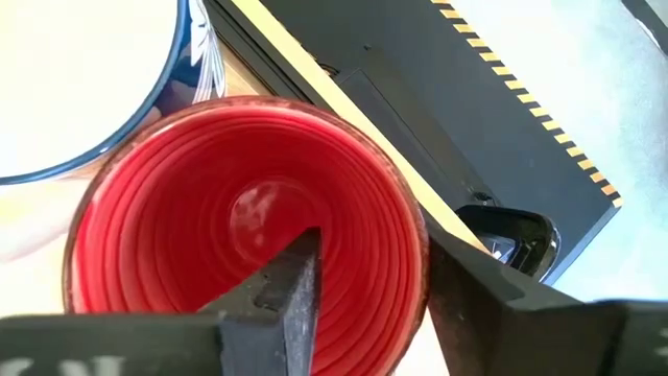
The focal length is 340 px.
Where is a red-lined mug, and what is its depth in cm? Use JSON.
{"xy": [244, 202], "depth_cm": 13.6}
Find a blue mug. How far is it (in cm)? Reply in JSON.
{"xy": [189, 84], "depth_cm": 8.4}
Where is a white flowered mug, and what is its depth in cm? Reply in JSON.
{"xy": [112, 63], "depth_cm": 7.3}
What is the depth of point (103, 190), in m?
0.083
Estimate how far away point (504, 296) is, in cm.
6.4
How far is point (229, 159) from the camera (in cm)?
11.0
